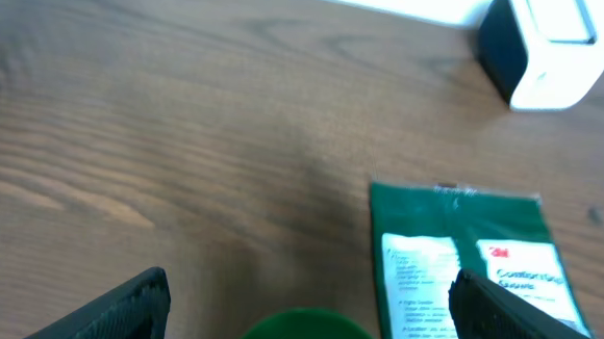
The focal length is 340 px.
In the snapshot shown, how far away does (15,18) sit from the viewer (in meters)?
0.330

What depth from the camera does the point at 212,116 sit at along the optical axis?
0.286 m

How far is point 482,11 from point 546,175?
0.239m

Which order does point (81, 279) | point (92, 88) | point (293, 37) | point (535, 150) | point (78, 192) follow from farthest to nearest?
point (293, 37), point (535, 150), point (92, 88), point (78, 192), point (81, 279)

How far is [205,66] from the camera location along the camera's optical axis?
0.323 metres

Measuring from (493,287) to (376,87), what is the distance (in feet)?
0.928

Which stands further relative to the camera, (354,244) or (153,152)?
(153,152)

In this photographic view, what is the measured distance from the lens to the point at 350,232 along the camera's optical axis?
0.238 metres

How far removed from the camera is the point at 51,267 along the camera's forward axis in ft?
0.656

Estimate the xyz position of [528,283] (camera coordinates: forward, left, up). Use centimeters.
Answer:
(22.3, -15.2, -7.7)

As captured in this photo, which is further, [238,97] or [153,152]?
[238,97]

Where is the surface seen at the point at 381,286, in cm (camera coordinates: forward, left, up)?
(21.6, -5.1, -7.5)

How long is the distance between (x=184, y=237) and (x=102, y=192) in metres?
0.067

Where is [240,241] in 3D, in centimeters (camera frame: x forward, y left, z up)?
(22.4, 4.1, -4.8)

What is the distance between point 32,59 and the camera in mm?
299

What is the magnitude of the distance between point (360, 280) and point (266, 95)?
181mm

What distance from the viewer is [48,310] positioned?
0.187 meters

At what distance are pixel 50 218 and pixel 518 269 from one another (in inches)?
12.28

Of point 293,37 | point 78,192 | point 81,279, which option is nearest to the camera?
point 81,279

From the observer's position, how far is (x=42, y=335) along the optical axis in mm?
61

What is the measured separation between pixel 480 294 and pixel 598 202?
0.296 m

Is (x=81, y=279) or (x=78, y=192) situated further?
(x=78, y=192)

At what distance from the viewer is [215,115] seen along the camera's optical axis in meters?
0.287
